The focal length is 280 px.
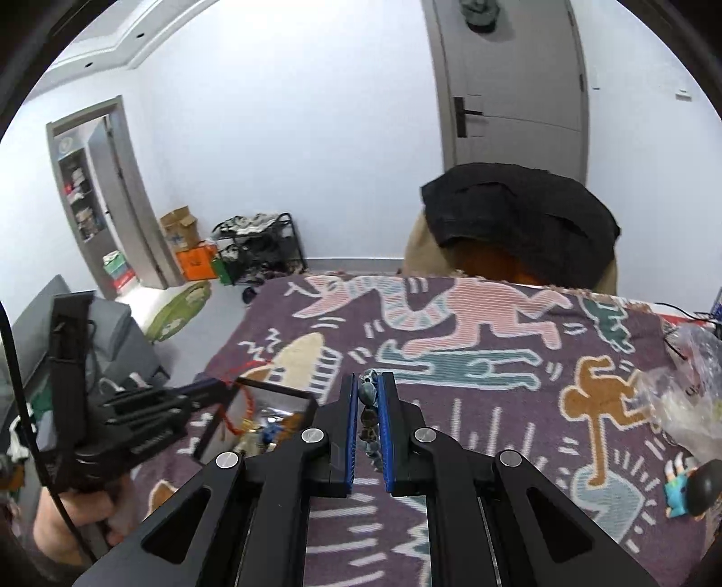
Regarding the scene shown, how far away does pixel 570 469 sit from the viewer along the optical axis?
197 millimetres

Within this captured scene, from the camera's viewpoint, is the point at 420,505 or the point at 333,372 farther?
the point at 333,372

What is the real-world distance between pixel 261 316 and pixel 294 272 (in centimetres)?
152.6

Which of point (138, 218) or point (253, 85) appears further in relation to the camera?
point (138, 218)

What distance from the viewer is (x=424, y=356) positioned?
0.358 metres

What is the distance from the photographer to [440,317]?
1.346 feet

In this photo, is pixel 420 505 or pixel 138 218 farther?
pixel 138 218

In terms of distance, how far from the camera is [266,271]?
189.3 cm

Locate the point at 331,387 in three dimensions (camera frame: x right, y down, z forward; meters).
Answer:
(-0.043, 0.097, 0.341)

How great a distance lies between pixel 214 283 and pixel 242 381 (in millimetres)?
2262

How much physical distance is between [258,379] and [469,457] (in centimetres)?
34.9

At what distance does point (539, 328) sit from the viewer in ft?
1.178

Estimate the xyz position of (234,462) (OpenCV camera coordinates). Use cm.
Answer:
(-3.6, 4.1, 6.2)

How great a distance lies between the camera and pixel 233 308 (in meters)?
1.853

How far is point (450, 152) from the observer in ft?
4.274

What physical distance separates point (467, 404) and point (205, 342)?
1.750 metres

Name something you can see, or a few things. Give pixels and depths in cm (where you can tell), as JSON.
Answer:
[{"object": "open black jewelry box", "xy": [213, 429], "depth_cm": 24.8}, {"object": "crumpled plastic bag", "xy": [685, 398]}]

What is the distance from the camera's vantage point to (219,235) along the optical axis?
1.775 m
